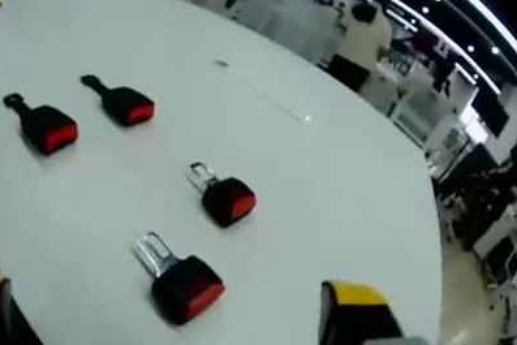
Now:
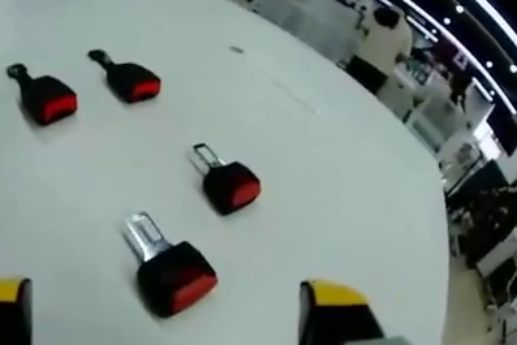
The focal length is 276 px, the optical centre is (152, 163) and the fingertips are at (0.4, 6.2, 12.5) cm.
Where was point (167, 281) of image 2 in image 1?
[181, 293]
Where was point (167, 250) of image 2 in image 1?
[176, 265]
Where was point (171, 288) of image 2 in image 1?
[184, 299]
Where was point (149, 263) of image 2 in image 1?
[161, 278]
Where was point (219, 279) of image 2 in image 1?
[226, 287]
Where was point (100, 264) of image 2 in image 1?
[115, 283]
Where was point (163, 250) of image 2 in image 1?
[173, 265]
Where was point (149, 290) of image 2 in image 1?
[163, 303]
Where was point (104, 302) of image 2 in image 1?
[122, 317]
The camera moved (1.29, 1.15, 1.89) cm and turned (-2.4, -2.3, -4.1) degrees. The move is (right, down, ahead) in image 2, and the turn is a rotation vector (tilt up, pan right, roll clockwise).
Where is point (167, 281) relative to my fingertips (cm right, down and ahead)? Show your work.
In image 1: (181, 293)
Lens distortion: large, but it has little effect on this depth
Without the rotation = (181, 293) rotated by (2.4, 2.3, 4.1) degrees = (183, 282)
Shift in x = 183 − 167 = 16 px
Pixels from centre = 183 − 152 = 31 px
Depth = (focal length × move right − pixels from centre × move ahead) / shift = (276 × 1.29 − 31 × 1.89) / 16 = (356.04 − 58.59) / 16 = 297.45 / 16 = 18.6 cm
Right of the camera ≈ 1.1 cm
Down from the camera ≈ 8.5 cm
From the fingertips = (right, down, depth) − fingertips = (1.1, 8.5, 18.6) − (0.4, 6.2, 12.5) = (0.7, 2.3, 6.1) cm
If I closed now, would that point be between the fingertips? no
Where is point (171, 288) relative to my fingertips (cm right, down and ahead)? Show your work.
In image 1: (184, 299)
Lens distortion: too large to triangulate
Estimated depth ≈ 18.3 cm
Right of the camera ≈ 1.3 cm
Down from the camera ≈ 8.9 cm
From the fingertips = (right, down, depth) − fingertips = (1.3, 8.9, 18.3) − (0.4, 6.2, 12.5) = (0.9, 2.7, 5.8) cm
If I closed now, would that point be between the fingertips? no
